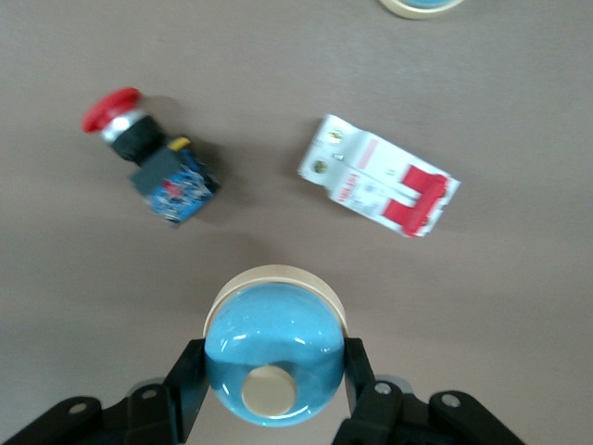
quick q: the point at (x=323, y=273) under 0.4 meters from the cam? Yes
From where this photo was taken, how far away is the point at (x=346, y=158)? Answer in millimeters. 173 millimeters
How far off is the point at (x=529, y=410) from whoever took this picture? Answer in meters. 0.281 meters
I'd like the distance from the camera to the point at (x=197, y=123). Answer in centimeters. 22.2 centimeters
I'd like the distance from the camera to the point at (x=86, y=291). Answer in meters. 0.257 meters
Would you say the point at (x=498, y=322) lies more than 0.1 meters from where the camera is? Yes
